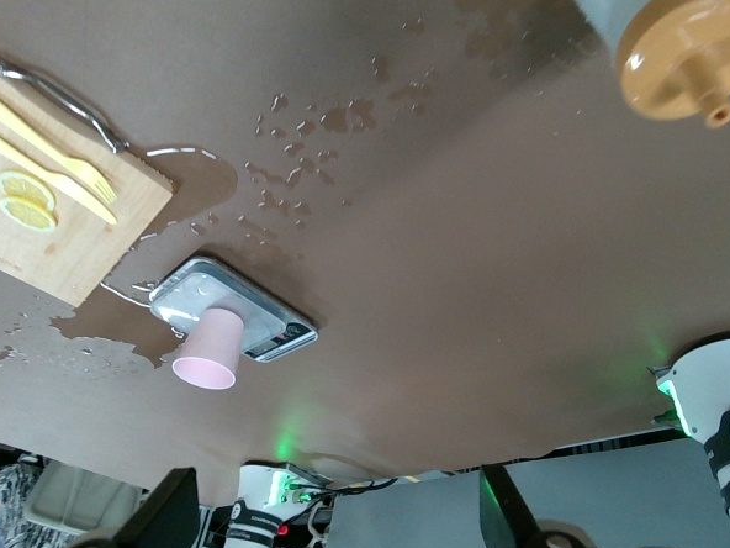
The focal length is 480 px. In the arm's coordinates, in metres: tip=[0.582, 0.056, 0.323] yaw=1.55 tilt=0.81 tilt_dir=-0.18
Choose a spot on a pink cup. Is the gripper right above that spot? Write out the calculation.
Pink cup: at (209, 358)
Going straight down, the gripper lands at: (422, 39)
Gap right in the image ~ -0.211 m
Gap up in the image ~ -0.311 m
Image right, in the arm's axes = (cos(yaw), sin(yaw)) = (cos(1.55), sin(1.55)) = (0.021, 1.000)
Image up, in the arm's axes = (-sin(yaw), cos(yaw)) = (-1.000, 0.021)
Move = gap right * image right + gap up * image up = -0.211 * (0.021, 1.000) + (-0.311) * (-1.000, 0.021) = (0.307, -0.218) m
New position = tip + move = (0.582, 0.056) + (0.307, -0.218) = (0.889, -0.162) m
Distance to move = sqrt(0.307**2 + (-0.218)**2) = 0.377 m
Lined up (within 0.02 m)? 0.377 >= 0.02, so no
